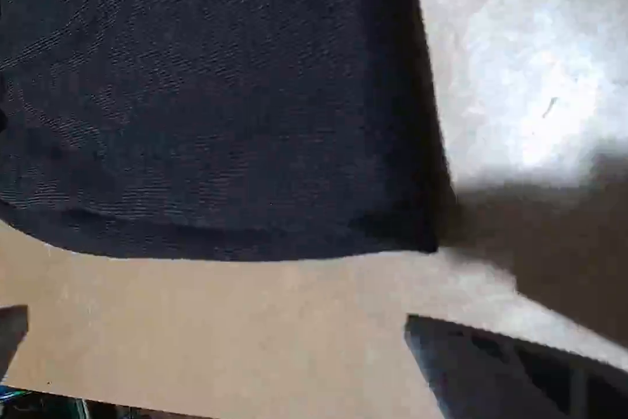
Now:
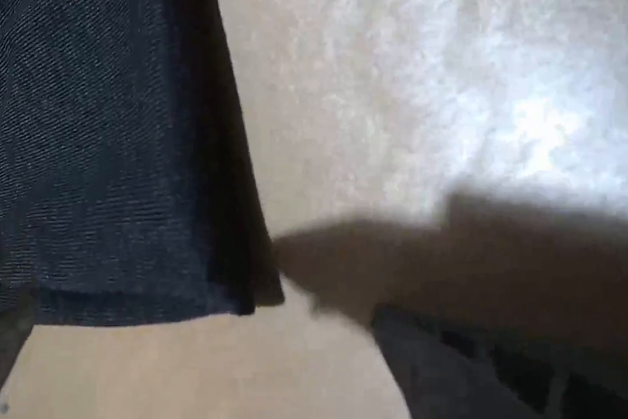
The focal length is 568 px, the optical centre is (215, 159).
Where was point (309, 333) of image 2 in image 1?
[488, 271]
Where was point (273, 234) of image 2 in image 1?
[455, 177]
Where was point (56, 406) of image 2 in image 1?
[148, 336]
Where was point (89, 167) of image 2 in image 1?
[227, 104]
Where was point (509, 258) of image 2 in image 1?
out of view
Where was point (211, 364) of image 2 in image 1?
[360, 299]
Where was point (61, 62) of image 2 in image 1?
out of view
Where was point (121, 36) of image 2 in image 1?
out of view
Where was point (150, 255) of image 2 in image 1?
[317, 193]
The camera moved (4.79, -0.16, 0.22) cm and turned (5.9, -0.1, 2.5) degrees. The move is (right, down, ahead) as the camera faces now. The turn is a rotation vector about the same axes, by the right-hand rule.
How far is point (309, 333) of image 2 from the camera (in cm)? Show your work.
Same point in image 1: (488, 271)
Lens distortion: too large to triangulate
Depth: about 13.2 cm
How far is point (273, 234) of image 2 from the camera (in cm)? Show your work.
Same point in image 1: (455, 177)
Lens distortion: small
Without the rotation = (455, 177) rotated by (-5.9, 0.1, -2.5) degrees = (460, 225)
Disparity in x = 460 - 273 = 187 px
Pixels from centre = 460 - 215 = 245 px
Depth = (focal length * move right - pixels from centre * move ahead) / disparity = (568 * 4.79 - 245 * 0.22) / 187 = (2720.72 - 53.9) / 187 = 2666.82 / 187 = 14.3 cm
